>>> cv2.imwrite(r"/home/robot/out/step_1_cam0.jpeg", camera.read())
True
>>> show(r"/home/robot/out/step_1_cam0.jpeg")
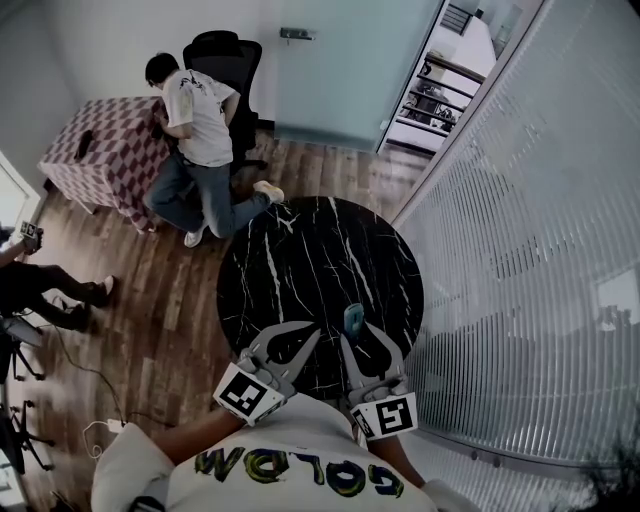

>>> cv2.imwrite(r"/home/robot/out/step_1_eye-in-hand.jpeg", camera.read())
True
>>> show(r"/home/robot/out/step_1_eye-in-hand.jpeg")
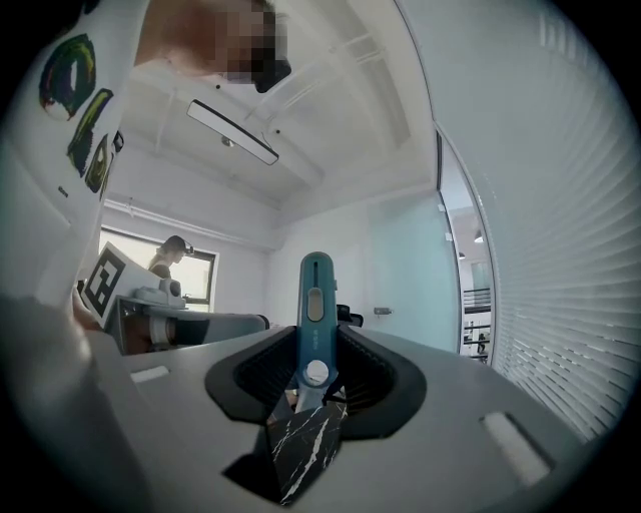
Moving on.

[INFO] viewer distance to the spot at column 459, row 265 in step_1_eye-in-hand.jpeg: 1.21 m.
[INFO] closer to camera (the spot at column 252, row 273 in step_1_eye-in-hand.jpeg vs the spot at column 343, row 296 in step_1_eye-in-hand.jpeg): The spot at column 343, row 296 in step_1_eye-in-hand.jpeg.
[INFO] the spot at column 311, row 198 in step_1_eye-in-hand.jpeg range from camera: 2.73 m.
